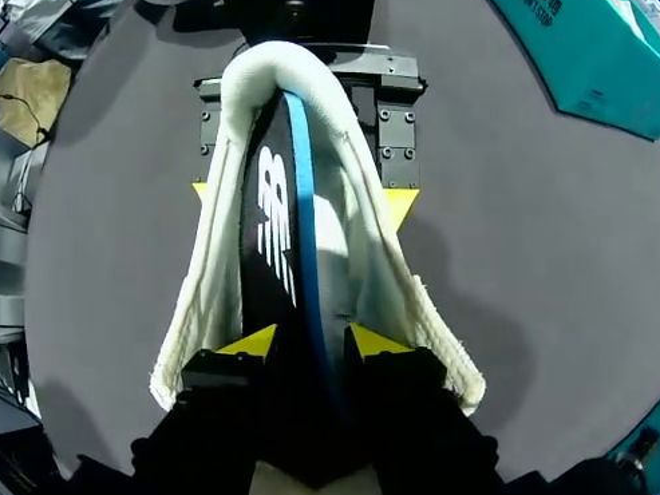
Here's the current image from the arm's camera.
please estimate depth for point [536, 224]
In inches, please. Point [536, 224] sits about 7.2 in away.
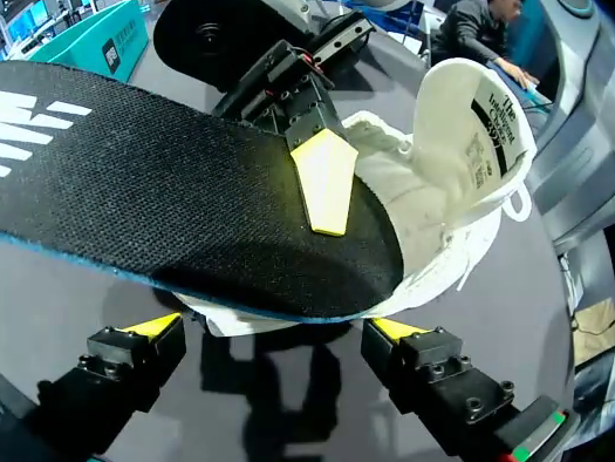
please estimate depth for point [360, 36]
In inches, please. Point [360, 36] sits about 4.0 in away.
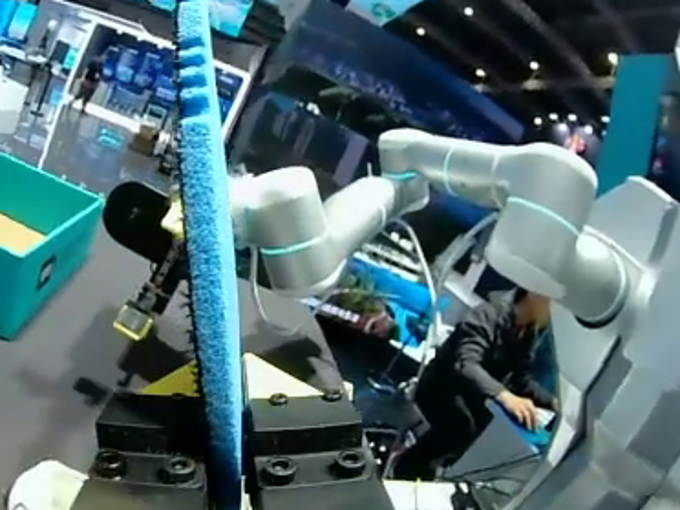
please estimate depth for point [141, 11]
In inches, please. Point [141, 11] sits about 185.4 in away.
